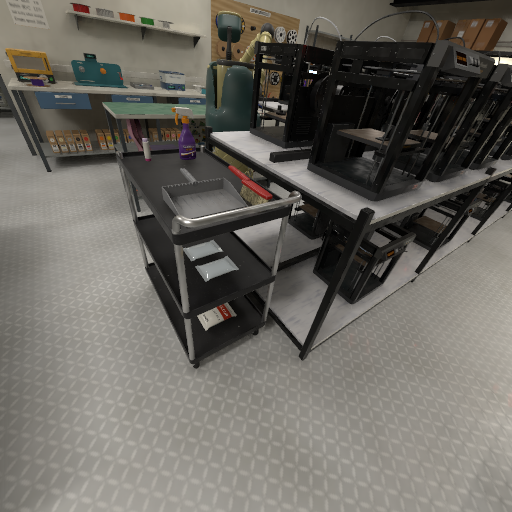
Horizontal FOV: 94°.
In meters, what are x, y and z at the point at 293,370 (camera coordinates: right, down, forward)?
(0.203, 0.619, 1.281)

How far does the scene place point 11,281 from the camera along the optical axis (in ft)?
5.056

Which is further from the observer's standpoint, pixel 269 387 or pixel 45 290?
pixel 45 290

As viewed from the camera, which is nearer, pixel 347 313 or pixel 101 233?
pixel 347 313

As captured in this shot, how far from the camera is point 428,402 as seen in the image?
48.26 inches

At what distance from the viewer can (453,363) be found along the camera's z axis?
141.7 cm

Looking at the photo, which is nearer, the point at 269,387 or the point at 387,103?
the point at 269,387

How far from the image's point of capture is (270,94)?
450.4 cm

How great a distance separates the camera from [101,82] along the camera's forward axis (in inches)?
116.92

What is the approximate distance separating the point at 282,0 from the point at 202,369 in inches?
213.28

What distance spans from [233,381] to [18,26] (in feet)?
13.685

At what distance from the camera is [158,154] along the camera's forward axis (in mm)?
1209

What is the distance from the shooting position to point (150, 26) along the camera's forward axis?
2937 mm

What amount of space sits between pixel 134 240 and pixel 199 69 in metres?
3.266

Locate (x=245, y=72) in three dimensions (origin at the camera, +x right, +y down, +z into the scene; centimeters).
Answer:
(-7.1, -124.2, 160.3)

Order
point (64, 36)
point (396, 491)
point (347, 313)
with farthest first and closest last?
1. point (64, 36)
2. point (347, 313)
3. point (396, 491)

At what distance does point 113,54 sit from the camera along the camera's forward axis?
307.4 centimetres

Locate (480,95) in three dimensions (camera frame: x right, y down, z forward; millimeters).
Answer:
(895, -640, 945)

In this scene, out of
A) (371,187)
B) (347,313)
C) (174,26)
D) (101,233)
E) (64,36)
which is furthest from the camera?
(174,26)

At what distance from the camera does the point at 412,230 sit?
2.368 metres

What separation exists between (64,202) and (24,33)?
2022 mm

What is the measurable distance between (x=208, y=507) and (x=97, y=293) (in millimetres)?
1283

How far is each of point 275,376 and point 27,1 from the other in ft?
14.218
